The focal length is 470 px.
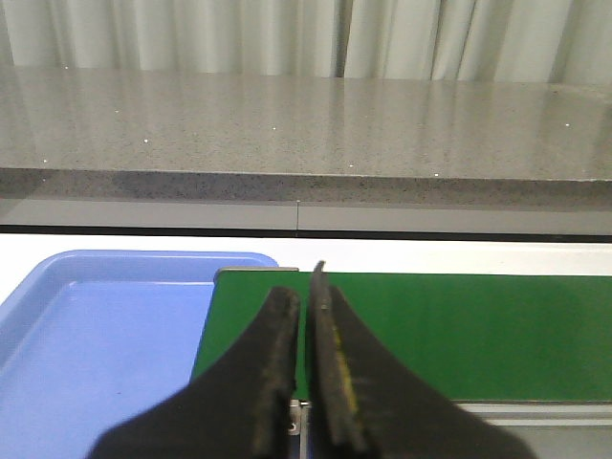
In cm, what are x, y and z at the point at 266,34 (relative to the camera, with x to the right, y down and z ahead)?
(-9.5, -40.6, 110.3)

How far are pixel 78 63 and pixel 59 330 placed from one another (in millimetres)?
880

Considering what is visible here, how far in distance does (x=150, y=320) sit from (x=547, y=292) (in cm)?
37.9

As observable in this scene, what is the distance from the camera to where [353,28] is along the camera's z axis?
1091mm

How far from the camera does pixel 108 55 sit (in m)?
1.132

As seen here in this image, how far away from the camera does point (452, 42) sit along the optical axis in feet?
3.634

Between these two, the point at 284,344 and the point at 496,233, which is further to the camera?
the point at 496,233

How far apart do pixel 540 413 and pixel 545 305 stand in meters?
0.114

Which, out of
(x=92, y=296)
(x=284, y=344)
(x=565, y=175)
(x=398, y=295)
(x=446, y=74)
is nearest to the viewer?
(x=284, y=344)

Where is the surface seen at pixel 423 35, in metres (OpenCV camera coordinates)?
(0.270, -0.401, 1.096)

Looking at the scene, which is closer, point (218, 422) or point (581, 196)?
point (218, 422)

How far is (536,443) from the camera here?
0.339 meters

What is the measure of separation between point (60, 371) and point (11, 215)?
303mm

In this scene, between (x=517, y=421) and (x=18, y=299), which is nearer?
(x=517, y=421)

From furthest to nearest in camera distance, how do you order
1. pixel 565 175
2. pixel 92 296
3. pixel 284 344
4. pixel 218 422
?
pixel 565 175
pixel 92 296
pixel 284 344
pixel 218 422

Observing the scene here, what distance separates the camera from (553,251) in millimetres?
619

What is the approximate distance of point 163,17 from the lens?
1.088 m

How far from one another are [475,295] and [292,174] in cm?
27.4

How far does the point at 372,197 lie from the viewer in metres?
0.613

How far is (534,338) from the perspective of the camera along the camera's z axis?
0.369m

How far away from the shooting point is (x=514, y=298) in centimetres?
41.4

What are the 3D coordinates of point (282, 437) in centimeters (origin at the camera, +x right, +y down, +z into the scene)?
(-0.4, 3.6, 7.4)

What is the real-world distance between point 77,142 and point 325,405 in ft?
2.278
